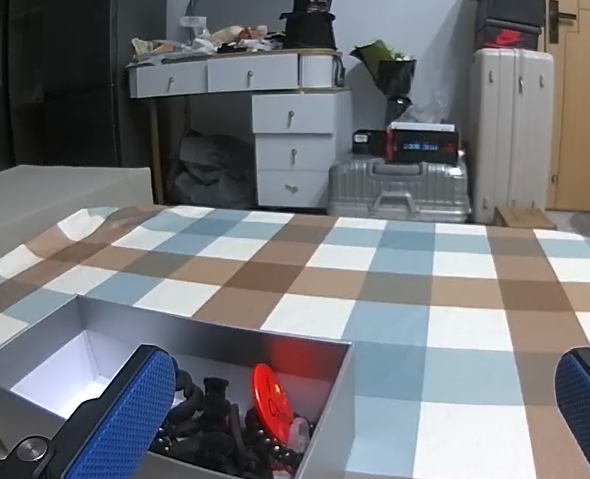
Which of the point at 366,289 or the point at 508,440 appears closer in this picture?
the point at 508,440

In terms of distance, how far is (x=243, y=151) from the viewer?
2094 mm

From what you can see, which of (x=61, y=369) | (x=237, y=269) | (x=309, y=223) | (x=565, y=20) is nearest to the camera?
(x=61, y=369)

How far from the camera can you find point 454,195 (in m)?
1.41

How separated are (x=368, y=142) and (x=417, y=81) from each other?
62.1 cm

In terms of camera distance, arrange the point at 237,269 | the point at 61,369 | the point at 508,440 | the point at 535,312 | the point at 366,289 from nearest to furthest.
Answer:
the point at 508,440 → the point at 61,369 → the point at 535,312 → the point at 366,289 → the point at 237,269

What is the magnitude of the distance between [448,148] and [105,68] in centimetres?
153.1

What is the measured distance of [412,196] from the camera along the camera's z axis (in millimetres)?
1452

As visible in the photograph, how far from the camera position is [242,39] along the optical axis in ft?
5.92

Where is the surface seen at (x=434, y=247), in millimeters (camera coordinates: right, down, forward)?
(154, 10, 491)

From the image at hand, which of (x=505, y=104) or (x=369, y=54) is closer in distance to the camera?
(x=505, y=104)

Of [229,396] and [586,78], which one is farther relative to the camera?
[586,78]

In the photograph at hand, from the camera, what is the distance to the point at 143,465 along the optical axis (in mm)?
150

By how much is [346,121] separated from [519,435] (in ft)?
5.81

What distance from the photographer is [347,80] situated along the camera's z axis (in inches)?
79.08

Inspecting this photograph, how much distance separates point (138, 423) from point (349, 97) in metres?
1.99

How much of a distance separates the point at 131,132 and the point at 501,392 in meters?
2.09

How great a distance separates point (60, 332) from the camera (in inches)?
9.94

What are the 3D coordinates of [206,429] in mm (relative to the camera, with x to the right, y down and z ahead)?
(-45, 90, 202)

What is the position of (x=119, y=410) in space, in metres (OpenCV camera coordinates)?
(-0.037, 0.035, 0.084)

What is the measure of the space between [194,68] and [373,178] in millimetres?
898

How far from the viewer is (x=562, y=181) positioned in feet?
6.31

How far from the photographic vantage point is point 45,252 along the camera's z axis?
0.52 meters
